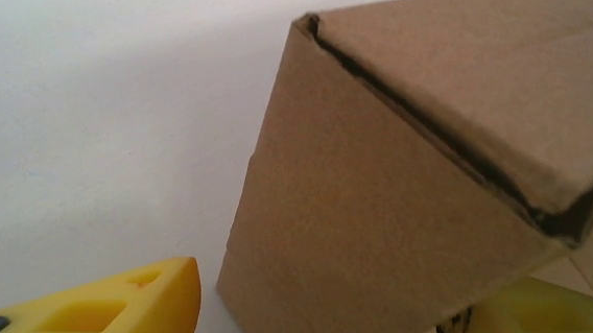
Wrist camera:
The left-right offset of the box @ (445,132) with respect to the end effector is 0.6 inches right.
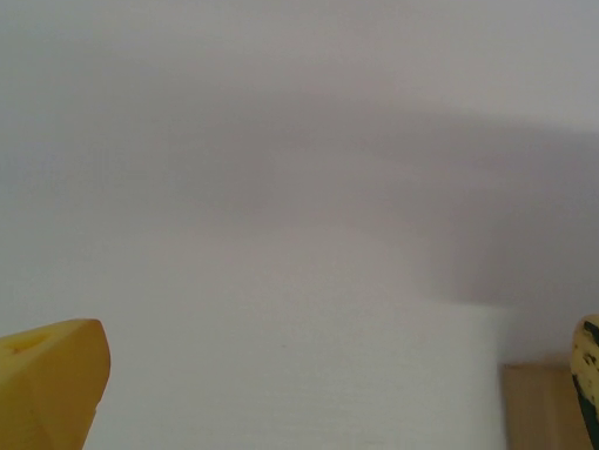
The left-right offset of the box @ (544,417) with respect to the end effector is 4.5 inches right.
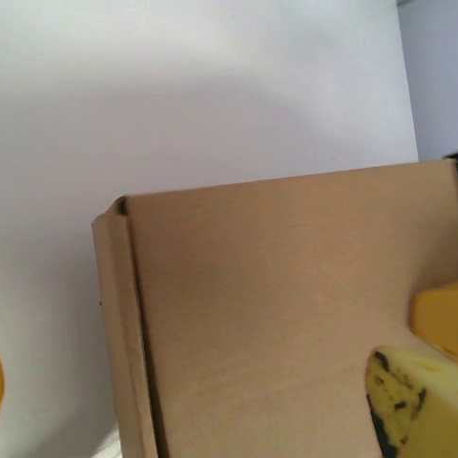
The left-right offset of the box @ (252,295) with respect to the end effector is 0.8 inches right.
